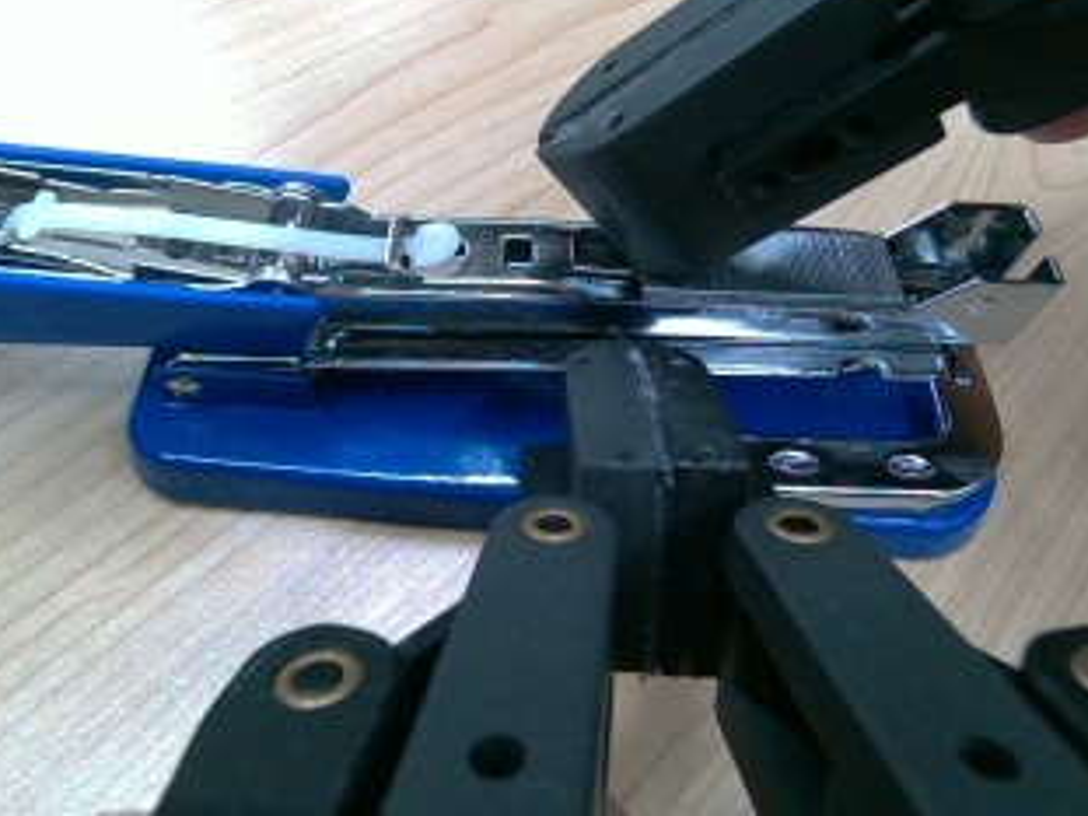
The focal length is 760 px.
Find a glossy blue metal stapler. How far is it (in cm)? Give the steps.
Position in the image: (358, 334)
Edges: (414, 519), (434, 219)
Span in the image = sqrt((434 - 414)**2 + (519 - 219)**2) = 301 px
Physical span ~ 4.3 cm
Distance from the camera = focal length * physical span / span in the image = 760 * 4.3 / 301 = 10.9 cm
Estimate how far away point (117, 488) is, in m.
0.114
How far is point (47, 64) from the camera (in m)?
0.168
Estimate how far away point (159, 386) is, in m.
0.111
